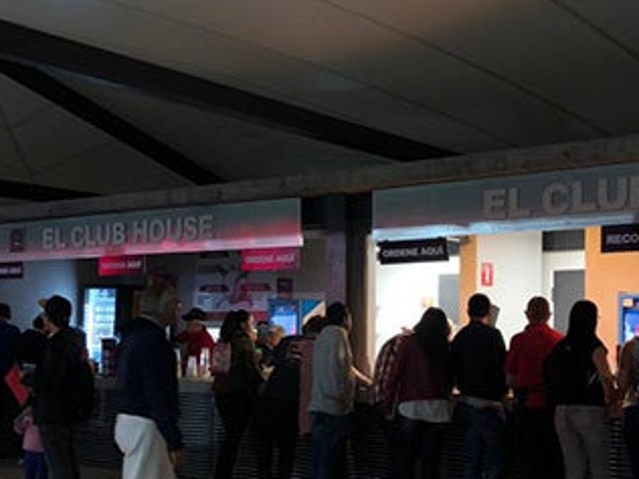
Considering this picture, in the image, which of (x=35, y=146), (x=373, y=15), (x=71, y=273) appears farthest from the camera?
(x=71, y=273)

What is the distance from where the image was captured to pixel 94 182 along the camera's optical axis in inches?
502

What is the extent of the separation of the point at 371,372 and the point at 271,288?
20.2ft

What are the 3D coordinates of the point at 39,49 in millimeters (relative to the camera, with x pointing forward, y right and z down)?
(6728, -1898, -1282)

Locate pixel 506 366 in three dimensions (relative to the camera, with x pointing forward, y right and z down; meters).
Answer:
(6.78, 1.37, 0.93)

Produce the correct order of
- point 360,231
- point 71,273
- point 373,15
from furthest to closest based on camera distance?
point 71,273
point 360,231
point 373,15

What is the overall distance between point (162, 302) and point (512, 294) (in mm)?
6525

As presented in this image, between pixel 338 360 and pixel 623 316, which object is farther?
pixel 623 316

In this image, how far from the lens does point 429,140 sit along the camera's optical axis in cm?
947

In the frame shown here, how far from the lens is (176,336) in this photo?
10.6 meters

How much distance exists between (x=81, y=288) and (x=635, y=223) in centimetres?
1124

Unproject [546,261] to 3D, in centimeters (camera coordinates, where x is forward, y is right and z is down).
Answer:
(1129, 275, 27)

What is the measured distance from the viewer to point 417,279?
39.9 feet

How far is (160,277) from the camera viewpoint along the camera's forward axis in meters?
5.44

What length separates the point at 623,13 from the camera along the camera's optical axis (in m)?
6.11

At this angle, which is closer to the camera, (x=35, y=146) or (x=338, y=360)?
(x=338, y=360)

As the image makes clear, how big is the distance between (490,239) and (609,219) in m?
4.45

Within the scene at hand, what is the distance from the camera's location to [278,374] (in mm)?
7825

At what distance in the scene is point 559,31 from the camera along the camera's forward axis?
6456mm

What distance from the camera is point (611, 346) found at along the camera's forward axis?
990cm

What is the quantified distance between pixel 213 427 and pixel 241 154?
3.32 metres

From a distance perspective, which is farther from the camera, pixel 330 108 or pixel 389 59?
pixel 330 108

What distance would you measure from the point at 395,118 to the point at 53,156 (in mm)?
4895
